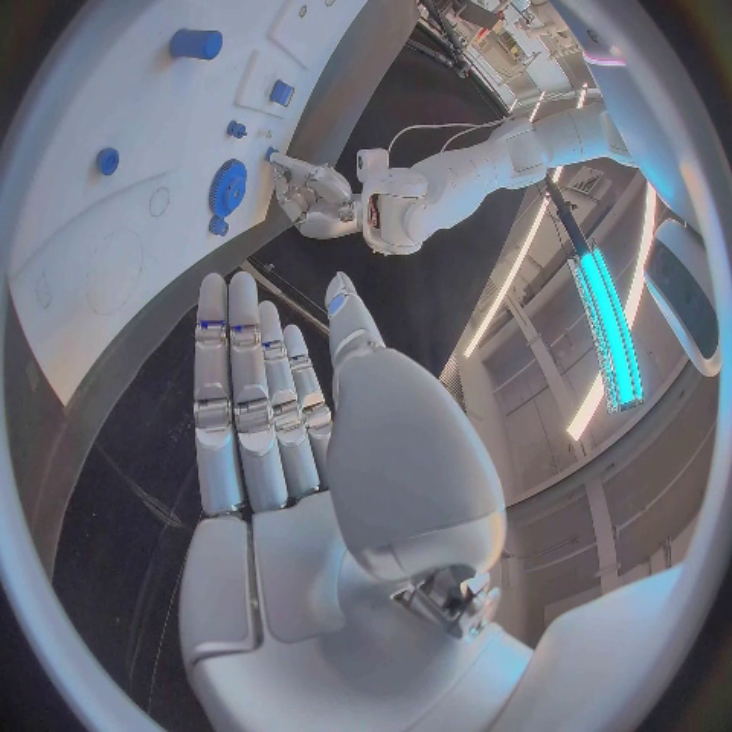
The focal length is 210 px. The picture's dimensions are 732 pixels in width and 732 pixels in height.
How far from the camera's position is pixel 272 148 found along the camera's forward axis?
0.748 ft

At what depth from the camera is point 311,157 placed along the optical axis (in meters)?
0.39

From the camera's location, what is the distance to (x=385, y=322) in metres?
1.25

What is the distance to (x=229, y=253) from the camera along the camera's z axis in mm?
297

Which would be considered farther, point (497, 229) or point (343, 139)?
point (497, 229)

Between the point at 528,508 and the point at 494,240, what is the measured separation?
1.71 metres

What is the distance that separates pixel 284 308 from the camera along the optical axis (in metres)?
0.89

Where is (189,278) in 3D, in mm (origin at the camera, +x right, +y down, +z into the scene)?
(-233, -97, 216)

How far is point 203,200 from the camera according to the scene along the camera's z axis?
0.546ft

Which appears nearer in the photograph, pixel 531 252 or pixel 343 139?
pixel 343 139

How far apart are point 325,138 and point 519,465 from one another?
9.082 feet

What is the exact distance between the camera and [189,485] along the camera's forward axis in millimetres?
494

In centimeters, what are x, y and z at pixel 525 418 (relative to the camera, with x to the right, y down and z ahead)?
(211.6, 54.0, 207.9)

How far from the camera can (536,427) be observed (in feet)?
6.21

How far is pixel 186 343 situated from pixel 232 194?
0.78 m

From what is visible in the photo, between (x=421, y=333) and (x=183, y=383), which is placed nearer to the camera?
(x=183, y=383)

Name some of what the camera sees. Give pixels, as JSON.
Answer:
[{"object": "long turquoise strip lamp", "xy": [604, 327]}]

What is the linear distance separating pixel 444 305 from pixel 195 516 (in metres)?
1.52
